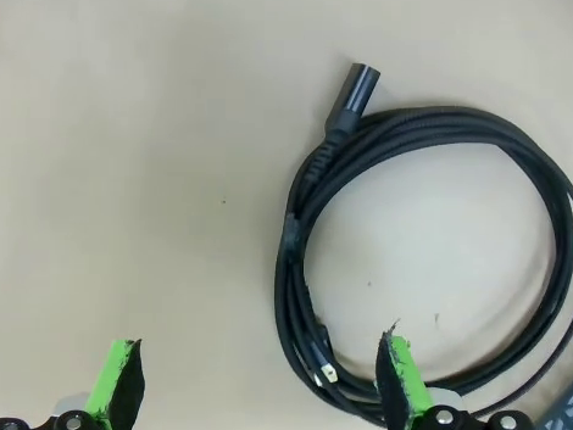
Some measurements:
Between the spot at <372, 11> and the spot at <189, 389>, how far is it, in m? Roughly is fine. 0.22 metres
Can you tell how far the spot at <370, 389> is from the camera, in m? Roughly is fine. 0.23 metres
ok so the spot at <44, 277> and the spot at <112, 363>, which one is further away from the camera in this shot The spot at <44, 277>
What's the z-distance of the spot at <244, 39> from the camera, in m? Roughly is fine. 0.19 metres
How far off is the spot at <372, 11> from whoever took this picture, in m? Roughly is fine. 0.19 metres
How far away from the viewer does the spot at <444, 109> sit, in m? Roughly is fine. 0.19 metres
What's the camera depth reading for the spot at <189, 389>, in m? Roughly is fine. 0.23 metres
